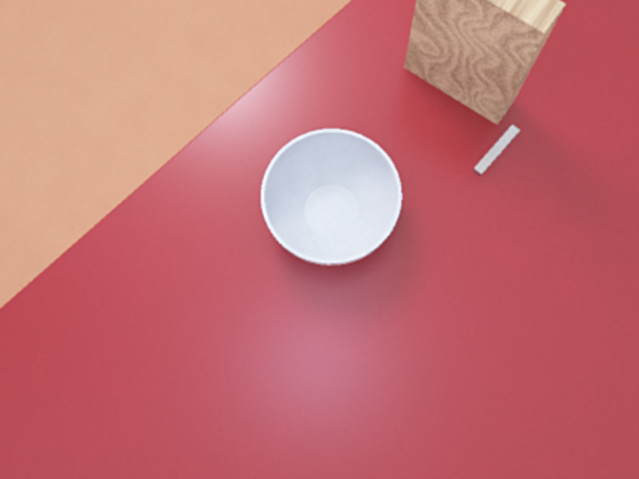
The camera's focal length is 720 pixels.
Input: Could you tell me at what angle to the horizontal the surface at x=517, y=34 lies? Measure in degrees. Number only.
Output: 90
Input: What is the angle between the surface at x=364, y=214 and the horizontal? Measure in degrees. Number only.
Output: 31
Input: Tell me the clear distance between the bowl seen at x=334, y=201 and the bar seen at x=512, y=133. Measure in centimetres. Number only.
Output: 9.6
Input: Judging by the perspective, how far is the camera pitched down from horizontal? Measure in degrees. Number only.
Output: 75
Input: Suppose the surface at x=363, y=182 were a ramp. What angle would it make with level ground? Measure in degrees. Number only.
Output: 37
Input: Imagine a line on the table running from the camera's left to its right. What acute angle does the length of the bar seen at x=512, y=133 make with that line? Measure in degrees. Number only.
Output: 49
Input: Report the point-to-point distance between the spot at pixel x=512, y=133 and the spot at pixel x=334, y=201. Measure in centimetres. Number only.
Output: 20.7
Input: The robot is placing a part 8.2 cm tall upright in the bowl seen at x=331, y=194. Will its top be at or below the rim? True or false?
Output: False.
